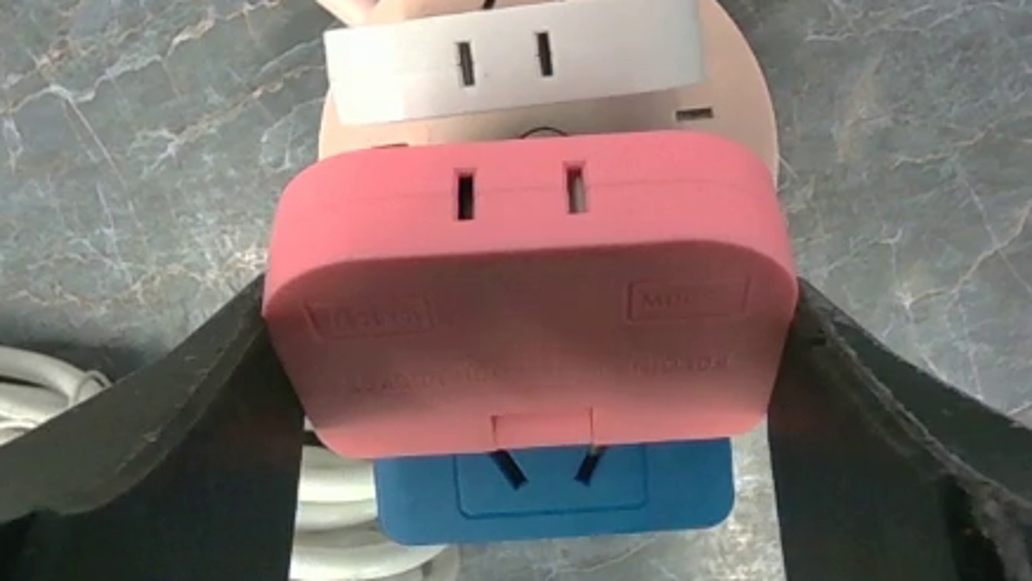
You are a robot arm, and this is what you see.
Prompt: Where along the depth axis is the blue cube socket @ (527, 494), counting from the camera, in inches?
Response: 6.5 inches

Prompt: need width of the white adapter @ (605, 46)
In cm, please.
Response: 1.5 centimeters

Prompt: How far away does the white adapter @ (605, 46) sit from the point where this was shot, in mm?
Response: 161 millimeters

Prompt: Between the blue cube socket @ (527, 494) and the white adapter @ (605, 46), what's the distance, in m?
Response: 0.073 meters

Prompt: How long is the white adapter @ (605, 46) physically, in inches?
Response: 2.3 inches

